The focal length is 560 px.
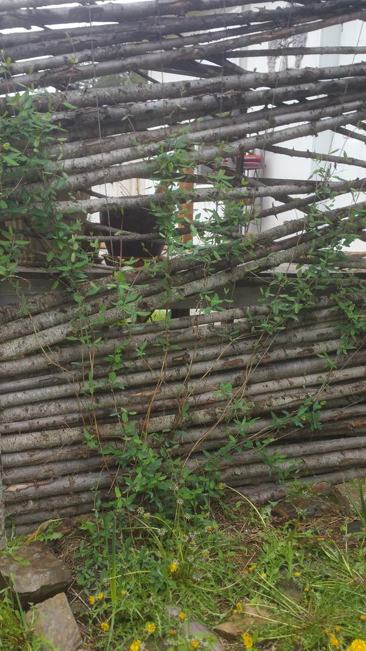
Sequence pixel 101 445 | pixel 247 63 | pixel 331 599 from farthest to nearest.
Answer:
pixel 247 63 → pixel 101 445 → pixel 331 599

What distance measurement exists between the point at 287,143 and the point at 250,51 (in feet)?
12.1

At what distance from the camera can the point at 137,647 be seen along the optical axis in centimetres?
181

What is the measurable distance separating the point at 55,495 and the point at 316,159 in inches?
87.1

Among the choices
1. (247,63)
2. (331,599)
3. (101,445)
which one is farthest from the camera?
(247,63)

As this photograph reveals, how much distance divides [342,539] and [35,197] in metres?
2.16

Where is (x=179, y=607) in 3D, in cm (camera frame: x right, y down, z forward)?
(-2, 116, 229)

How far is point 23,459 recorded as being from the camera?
107 inches

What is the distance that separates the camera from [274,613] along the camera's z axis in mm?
2270

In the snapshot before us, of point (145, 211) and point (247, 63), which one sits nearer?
point (145, 211)

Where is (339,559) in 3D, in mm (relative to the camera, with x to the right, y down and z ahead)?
(716, 1072, 2550)

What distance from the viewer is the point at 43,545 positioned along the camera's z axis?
258cm

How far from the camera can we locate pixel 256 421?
300 centimetres

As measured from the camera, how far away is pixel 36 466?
9.04 feet

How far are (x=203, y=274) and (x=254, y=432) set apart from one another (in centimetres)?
91

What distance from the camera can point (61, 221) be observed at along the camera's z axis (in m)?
2.65

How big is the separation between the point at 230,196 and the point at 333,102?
878 millimetres

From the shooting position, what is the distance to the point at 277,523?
287cm

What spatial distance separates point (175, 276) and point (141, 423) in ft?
2.52

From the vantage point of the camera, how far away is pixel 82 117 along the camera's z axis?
2.67 m

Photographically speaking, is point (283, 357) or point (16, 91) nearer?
point (16, 91)

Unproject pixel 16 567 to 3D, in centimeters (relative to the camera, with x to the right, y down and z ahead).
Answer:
(-70, 102, 236)
